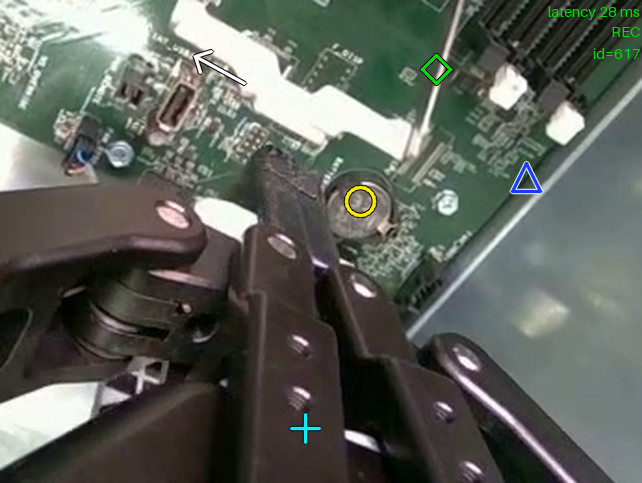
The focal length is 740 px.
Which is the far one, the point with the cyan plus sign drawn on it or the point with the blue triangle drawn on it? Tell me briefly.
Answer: That would be the point with the blue triangle drawn on it.
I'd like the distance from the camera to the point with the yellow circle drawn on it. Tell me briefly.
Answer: The camera is 0.225 meters from the point with the yellow circle drawn on it.
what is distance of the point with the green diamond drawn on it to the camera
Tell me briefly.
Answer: The point with the green diamond drawn on it sits about 0.212 meters away.
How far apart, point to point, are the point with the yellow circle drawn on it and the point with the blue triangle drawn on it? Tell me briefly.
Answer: I'd say 0.052 meters.
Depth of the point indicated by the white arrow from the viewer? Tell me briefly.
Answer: 0.201 meters from the camera.
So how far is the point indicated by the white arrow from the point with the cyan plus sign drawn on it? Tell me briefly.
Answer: The distance is about 0.143 meters.
